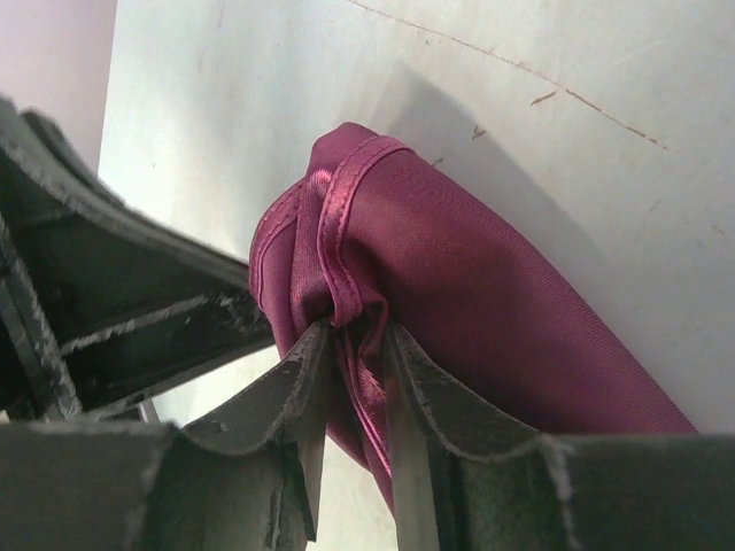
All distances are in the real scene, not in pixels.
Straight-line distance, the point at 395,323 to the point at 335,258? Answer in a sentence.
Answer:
A straight line from the point at 395,323 to the point at 335,258 would be 24 mm long.
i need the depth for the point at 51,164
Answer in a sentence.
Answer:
As far as I can tell, the point at 51,164 is 145 mm from the camera.
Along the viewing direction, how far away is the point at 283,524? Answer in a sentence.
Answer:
The point at 283,524 is at a depth of 63 mm.
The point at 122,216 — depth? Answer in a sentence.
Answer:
The point at 122,216 has a depth from the camera of 154 mm.
